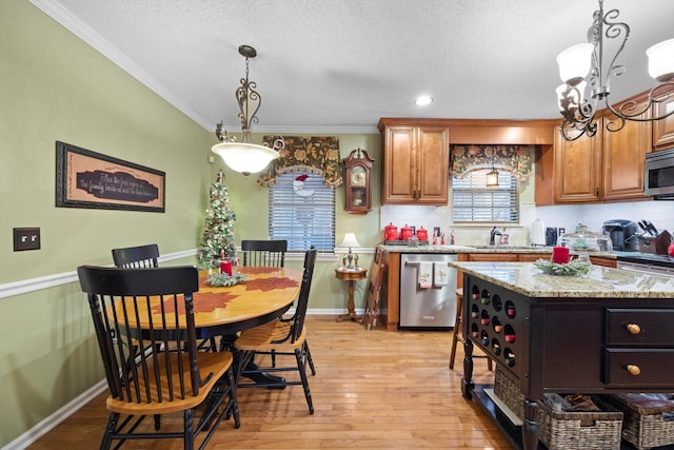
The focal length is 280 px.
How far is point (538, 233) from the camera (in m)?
3.81
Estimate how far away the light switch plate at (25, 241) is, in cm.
160.3
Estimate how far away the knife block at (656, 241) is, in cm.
287.9
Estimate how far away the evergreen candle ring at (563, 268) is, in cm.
165.9
